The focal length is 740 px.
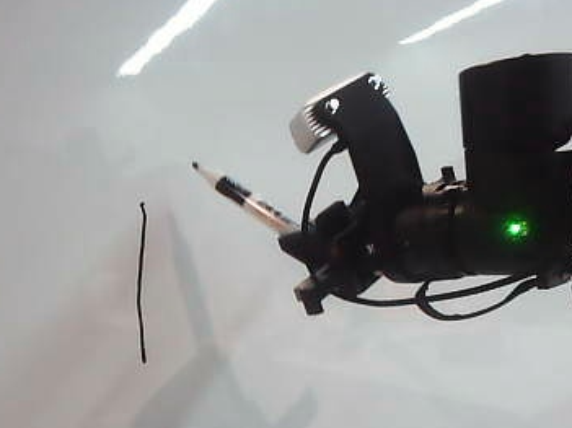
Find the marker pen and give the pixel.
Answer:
[246,199]

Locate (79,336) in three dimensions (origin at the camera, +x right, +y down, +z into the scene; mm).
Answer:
(-159, 94, 559)

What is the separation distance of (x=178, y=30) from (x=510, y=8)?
14.18 inches

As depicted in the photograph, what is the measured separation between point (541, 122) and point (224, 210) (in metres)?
0.299

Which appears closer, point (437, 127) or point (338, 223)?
point (338, 223)

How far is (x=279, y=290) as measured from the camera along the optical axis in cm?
64.1

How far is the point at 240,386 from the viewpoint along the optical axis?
2.024ft

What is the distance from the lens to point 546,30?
0.802 meters

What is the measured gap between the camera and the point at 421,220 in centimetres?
42.4

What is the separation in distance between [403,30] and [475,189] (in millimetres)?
349

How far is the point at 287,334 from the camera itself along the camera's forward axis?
0.641 metres

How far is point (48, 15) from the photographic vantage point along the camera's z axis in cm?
57.0

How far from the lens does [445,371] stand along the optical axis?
71.7cm

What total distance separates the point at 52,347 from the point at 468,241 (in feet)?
1.060

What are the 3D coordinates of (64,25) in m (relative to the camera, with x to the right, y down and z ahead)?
(-0.167, -0.141, 0.574)

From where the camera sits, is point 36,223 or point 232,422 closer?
point 36,223

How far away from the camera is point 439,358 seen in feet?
2.341

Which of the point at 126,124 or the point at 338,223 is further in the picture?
the point at 126,124
